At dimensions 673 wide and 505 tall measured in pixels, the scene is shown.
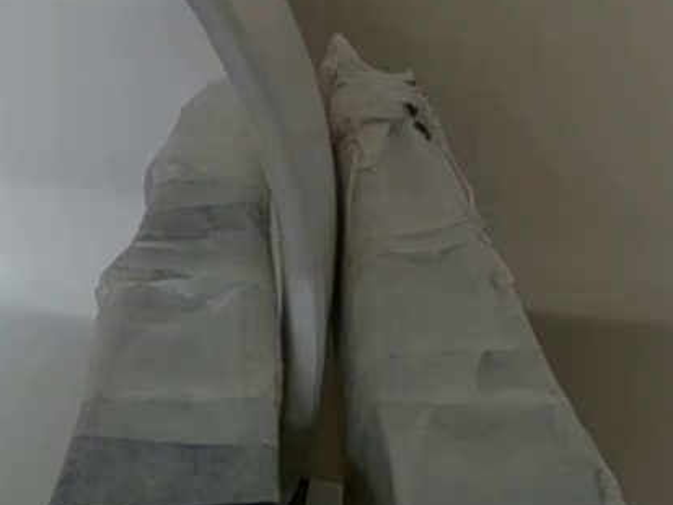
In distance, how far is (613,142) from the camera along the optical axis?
0.153 meters

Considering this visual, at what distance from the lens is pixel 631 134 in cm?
15.3

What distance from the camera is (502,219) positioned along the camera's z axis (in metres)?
0.160

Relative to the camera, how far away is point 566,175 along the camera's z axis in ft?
0.512

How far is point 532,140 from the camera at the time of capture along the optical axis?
15.4cm

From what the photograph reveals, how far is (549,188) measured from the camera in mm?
157

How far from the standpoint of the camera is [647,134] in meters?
0.152

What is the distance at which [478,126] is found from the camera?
0.155 m
